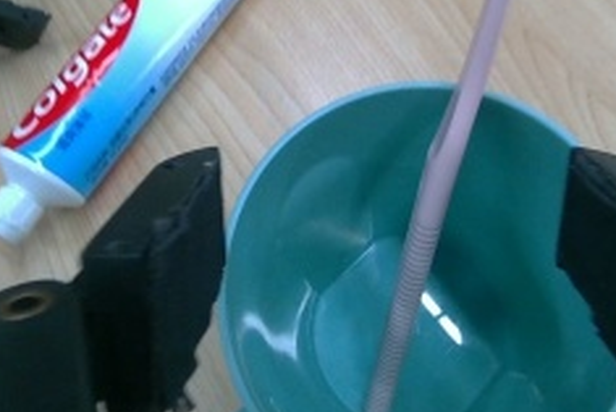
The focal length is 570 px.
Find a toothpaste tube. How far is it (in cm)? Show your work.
Pixel: (58, 150)
Endpoints: (100, 23), (173, 82)
Size in pixels = sqrt((173 - 100)^2 + (82 - 23)^2) = 94 px
Real size: about 3.8 cm
Distance = focal length * real size / size in pixels = 570 * 3.8 / 94 = 23.0 cm
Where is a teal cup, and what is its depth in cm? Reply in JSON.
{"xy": [328, 169], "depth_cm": 15.7}
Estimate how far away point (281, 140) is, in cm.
13.7
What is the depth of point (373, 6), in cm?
26.9
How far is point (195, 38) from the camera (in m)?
0.249
